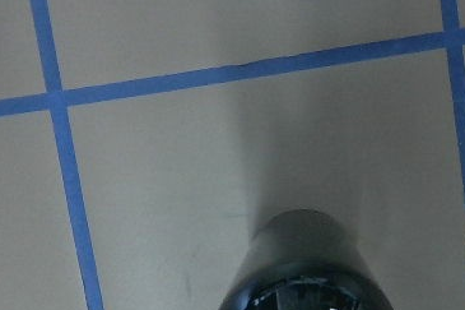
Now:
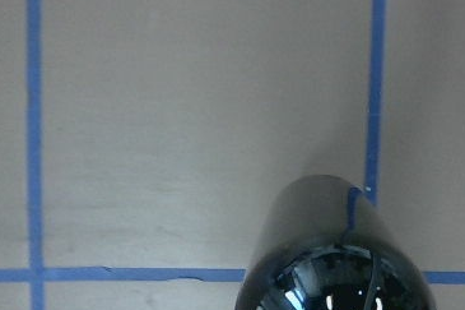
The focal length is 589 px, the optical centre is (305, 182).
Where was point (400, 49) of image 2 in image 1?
out of view
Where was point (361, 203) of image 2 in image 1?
out of view
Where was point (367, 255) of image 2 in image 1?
moved
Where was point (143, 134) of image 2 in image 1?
out of view
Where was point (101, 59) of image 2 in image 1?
out of view
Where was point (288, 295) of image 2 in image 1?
moved
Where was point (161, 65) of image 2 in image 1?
out of view
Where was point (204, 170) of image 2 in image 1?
out of view
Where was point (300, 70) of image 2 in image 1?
out of view
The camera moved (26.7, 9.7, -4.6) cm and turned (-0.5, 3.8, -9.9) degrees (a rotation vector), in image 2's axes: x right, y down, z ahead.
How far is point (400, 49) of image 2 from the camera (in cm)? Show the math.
Same point in image 1: out of view, so can't triangulate
Depth ~ 42.7 cm
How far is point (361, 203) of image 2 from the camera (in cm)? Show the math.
Same point in image 1: out of view, so can't triangulate
Depth ~ 28.6 cm
